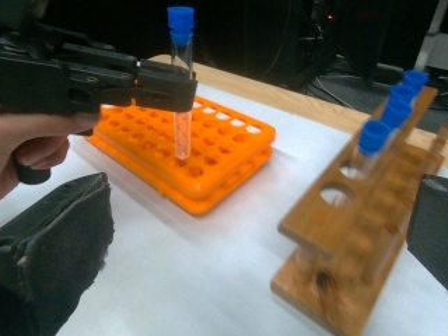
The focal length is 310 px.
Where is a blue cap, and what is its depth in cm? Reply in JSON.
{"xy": [375, 129], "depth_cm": 18.7}
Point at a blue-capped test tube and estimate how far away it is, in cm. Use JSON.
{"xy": [181, 14], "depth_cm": 17.9}
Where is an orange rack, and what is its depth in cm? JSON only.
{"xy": [196, 179], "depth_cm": 26.9}
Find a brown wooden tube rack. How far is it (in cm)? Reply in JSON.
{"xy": [350, 275], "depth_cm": 23.0}
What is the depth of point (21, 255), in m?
0.056
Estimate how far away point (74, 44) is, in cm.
21.6
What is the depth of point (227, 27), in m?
1.532
